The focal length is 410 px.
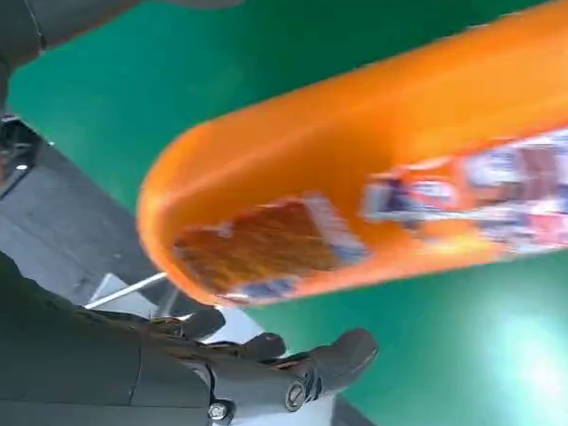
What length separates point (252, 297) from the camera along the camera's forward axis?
0.619ft

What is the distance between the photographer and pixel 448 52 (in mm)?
124

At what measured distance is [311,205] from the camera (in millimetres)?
144

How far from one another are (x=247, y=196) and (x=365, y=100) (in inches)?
2.11

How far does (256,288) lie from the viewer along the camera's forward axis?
7.13 inches

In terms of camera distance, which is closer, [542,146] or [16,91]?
[542,146]

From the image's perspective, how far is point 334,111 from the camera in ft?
0.45

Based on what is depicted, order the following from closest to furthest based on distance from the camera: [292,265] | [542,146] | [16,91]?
[542,146] → [292,265] → [16,91]

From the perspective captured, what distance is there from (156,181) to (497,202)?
0.13 m

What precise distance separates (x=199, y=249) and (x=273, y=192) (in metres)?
0.05

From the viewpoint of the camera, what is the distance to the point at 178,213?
0.553 ft

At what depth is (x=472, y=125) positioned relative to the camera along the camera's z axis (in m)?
0.11

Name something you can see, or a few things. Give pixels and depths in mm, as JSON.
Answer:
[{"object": "bottle", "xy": [409, 189], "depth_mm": 129}]

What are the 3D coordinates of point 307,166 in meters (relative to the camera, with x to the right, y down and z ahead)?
(0.008, -0.016, 0.139)

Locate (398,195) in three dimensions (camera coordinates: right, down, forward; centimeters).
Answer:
(3.6, -0.5, 13.2)

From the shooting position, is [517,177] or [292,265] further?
[292,265]

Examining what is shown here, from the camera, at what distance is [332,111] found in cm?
13.7

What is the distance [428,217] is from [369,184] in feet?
0.07
